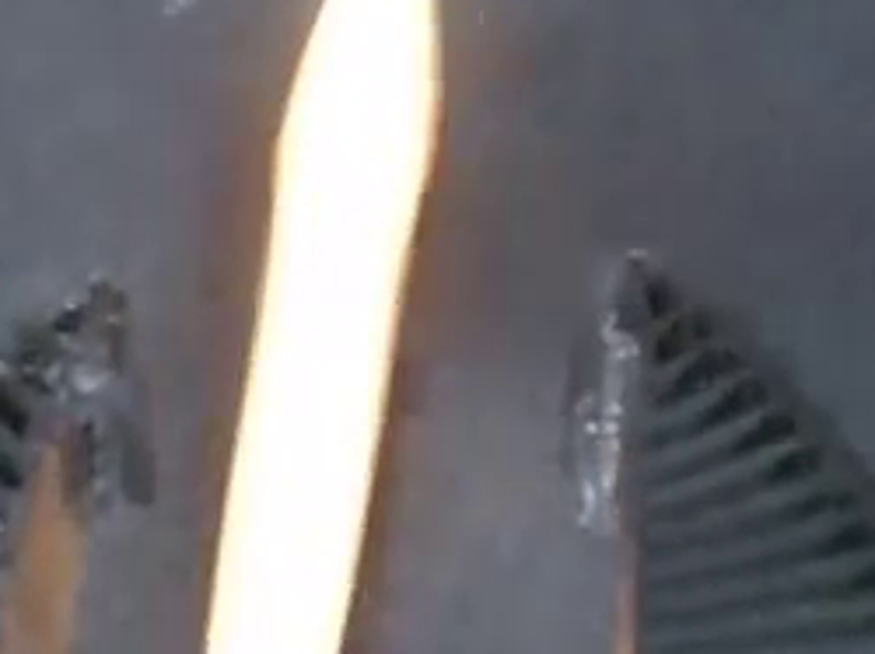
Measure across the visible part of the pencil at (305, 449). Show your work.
Real size ≈ 1.2 cm
Opposite edges: (236, 440), (378, 459)
Apparent size = √((378 - 236)² + (459 - 440)²) = 143 px
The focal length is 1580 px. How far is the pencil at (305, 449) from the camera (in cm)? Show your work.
Depth = focal length × real size / apparent size = 1580 × 1.2 / 143 = 13.3 cm
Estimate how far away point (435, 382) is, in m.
0.143
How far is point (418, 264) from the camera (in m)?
0.139
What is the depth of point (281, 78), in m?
0.134
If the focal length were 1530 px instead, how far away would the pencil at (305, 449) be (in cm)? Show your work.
Depth = focal length × real size / apparent size = 1530 × 1.2 / 143 = 12.8 cm
